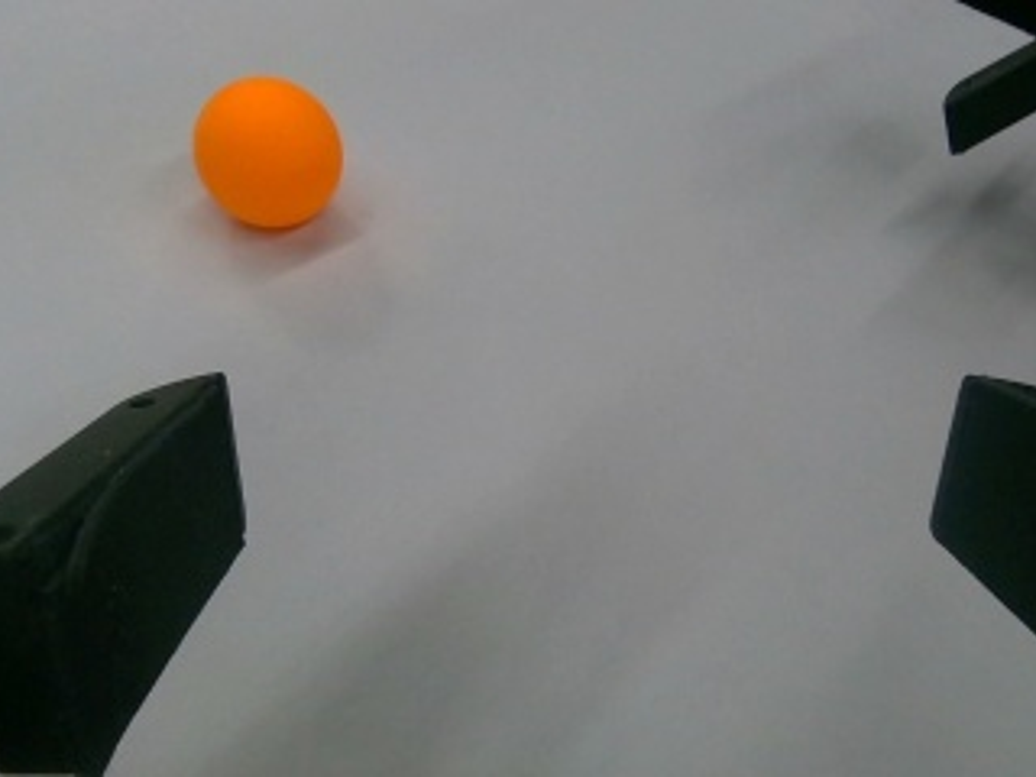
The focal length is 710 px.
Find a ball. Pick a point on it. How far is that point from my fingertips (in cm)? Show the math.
Where the fingertips would meet: at (574, 401), depth ≈ 11.2 cm
Ball: at (267, 153), depth ≈ 18.5 cm
Ahead = object depth − fingertip depth = 18.5 − 11.2 = 7.3 cm
Right of the fingertips ≈ -7.4 cm
Down from the fingertips ≈ -6.4 cm
Total distance = √(ahead² + right² + down²) = √(7.3² + (-7.4)² + (-6.4)²) = 12.2 cm
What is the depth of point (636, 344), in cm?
20.6
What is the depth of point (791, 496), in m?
0.18
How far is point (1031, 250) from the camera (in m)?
0.27
